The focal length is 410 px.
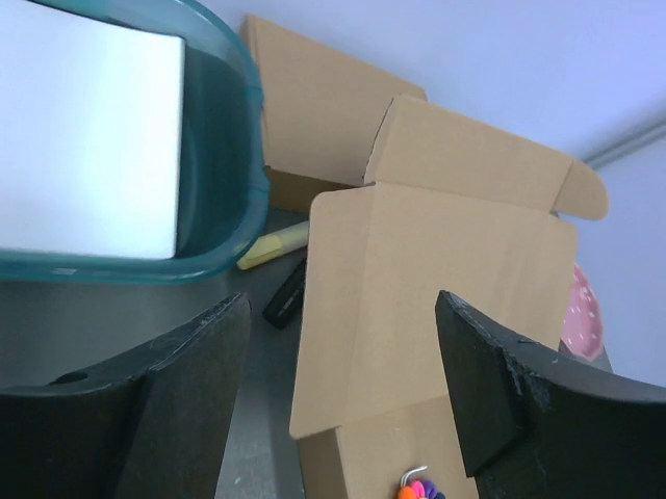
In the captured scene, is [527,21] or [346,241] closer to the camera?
[346,241]

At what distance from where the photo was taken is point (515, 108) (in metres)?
0.66

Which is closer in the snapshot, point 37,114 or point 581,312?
point 37,114

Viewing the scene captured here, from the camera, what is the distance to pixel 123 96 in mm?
314

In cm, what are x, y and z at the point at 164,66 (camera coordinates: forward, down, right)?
(33.9, -15.5, -14.6)

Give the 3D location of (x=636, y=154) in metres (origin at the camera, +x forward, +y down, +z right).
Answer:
(0.770, -0.184, 0.571)

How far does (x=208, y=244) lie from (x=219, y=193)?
5.3 cm

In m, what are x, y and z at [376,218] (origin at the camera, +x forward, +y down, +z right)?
(0.281, -0.022, 0.026)

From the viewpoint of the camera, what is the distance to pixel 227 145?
34.6 centimetres

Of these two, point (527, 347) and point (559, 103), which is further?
point (559, 103)

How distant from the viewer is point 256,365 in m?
0.35

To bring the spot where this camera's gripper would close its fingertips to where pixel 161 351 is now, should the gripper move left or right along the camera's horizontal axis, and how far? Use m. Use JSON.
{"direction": "left", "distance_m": 0.041}

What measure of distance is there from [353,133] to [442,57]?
204 millimetres

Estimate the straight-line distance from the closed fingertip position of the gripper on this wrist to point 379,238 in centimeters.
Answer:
14.2

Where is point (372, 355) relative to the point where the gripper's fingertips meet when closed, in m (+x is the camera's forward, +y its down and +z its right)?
(0.151, 0.058, 0.024)

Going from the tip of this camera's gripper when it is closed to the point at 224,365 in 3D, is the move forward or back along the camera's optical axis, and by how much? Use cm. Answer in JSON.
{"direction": "back", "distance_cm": 3.0}

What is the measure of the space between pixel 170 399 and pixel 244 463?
0.879 feet

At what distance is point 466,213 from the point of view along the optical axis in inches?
13.62

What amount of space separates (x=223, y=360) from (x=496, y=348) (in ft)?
0.24

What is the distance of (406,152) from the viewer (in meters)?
0.28

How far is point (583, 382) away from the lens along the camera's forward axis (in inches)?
2.73

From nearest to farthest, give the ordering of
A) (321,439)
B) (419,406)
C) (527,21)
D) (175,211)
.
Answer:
(175,211) < (321,439) < (419,406) < (527,21)

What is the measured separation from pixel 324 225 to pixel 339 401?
0.420ft

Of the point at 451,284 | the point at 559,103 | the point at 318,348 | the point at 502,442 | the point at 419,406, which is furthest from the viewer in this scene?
the point at 559,103

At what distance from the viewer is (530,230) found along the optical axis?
40.6 cm

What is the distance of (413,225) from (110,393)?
10.41 inches

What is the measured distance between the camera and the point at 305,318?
25.2 cm
